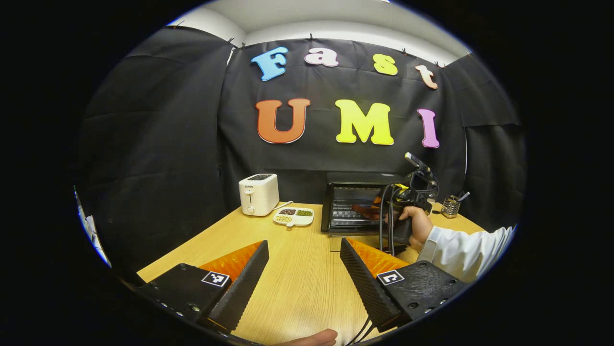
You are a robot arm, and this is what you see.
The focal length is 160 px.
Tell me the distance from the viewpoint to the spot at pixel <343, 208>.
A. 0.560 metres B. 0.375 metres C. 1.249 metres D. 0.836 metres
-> A
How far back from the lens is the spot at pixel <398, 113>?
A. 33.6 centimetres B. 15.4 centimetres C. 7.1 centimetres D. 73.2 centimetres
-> D
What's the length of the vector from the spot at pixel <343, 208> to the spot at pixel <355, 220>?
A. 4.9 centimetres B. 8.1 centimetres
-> B
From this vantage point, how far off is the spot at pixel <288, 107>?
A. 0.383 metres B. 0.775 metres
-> B
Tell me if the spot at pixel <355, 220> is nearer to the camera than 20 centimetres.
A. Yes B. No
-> B
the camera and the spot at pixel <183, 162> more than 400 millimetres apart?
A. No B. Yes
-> B
